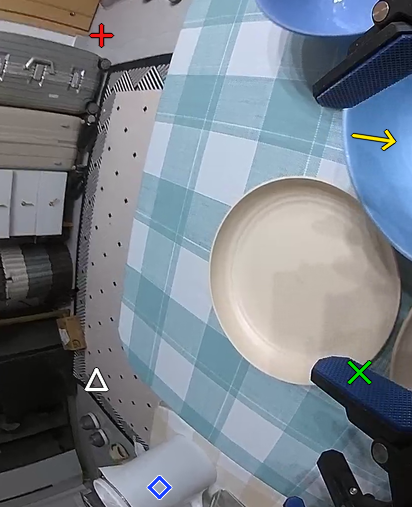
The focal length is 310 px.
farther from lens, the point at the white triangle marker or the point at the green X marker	The point at the white triangle marker
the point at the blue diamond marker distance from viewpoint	47 centimetres
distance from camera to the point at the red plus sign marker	154 centimetres
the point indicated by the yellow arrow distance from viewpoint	19 centimetres
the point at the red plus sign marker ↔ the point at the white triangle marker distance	226 centimetres
